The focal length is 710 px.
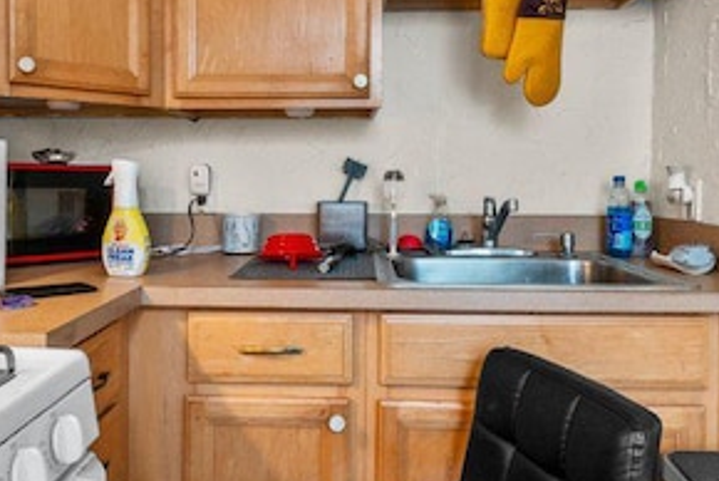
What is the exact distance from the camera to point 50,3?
5.16 feet

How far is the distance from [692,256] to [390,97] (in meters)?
0.91

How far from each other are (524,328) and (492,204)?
2.05ft

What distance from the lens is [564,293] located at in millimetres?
1474

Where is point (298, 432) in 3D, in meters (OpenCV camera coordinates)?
(-0.13, 0.40, 1.53)

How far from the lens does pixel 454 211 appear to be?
2.12m

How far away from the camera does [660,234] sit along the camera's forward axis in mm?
2035

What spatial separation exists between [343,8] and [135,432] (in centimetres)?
110

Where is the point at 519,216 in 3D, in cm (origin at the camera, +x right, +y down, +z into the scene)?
(47, -8, 212)

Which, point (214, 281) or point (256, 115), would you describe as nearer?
point (214, 281)

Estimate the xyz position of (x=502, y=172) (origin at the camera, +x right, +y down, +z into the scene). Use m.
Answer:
(0.42, -0.21, 2.12)

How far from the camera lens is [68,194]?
179cm

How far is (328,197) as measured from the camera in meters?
2.11

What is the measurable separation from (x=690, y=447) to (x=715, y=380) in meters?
0.15

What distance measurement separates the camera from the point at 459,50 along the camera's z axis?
6.86 feet

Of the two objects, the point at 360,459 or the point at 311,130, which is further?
the point at 311,130

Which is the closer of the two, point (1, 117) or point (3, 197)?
point (3, 197)

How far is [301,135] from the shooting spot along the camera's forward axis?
6.88 ft

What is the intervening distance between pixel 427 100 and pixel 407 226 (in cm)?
38

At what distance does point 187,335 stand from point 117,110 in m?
0.76

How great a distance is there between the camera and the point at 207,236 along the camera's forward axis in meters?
2.10
